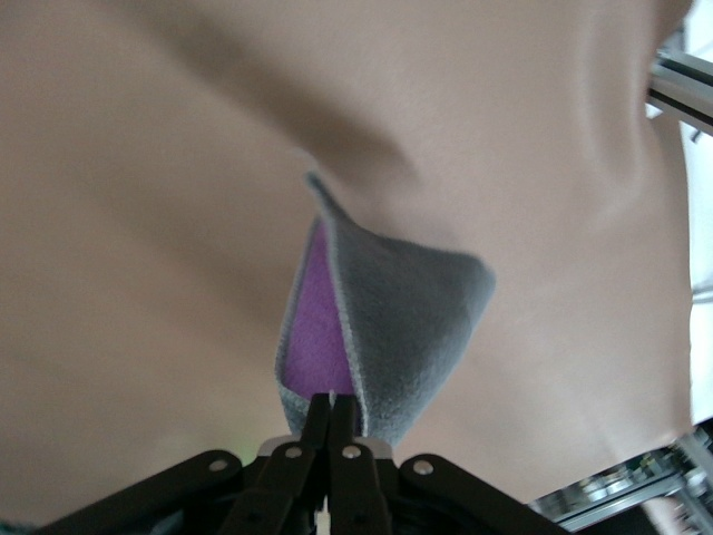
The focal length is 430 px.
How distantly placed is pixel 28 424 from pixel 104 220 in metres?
0.35

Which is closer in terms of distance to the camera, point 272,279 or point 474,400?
point 272,279

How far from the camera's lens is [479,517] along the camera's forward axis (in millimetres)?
91

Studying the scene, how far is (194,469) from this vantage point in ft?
0.35

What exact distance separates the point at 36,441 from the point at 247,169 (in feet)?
1.67

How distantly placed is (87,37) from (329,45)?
0.602ft

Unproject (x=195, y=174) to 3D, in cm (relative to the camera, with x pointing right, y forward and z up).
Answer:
(-15.6, 40.7, 9.3)

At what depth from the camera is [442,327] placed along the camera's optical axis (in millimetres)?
220

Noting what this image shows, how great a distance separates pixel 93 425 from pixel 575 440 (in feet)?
3.40

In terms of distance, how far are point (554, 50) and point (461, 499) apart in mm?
441

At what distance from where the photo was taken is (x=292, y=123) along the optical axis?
39.7 cm

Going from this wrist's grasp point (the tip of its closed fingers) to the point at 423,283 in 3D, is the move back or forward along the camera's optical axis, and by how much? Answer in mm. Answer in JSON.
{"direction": "forward", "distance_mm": 76}

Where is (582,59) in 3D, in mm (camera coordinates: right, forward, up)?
(219, 422, 210)

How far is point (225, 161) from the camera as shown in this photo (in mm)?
405

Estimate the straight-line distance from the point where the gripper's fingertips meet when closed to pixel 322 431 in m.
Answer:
0.04

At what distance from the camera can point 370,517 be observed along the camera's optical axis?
86 millimetres

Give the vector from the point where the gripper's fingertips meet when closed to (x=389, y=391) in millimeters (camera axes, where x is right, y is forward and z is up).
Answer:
(23, 15, 13)

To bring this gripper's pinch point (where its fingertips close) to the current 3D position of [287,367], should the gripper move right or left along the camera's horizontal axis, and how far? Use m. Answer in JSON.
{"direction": "left", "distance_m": 0.024}

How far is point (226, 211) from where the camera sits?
43.9cm

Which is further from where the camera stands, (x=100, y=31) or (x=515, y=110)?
(x=515, y=110)

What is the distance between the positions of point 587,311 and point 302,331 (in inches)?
25.03

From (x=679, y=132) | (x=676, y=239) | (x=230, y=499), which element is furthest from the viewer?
(x=676, y=239)

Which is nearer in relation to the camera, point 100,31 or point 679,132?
point 100,31

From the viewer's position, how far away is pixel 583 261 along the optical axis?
62.1cm

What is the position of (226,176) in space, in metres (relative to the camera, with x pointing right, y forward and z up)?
(-0.129, 0.416, 0.092)

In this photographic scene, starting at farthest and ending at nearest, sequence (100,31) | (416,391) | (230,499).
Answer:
(100,31) → (416,391) → (230,499)

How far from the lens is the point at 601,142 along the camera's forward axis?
1.605 ft
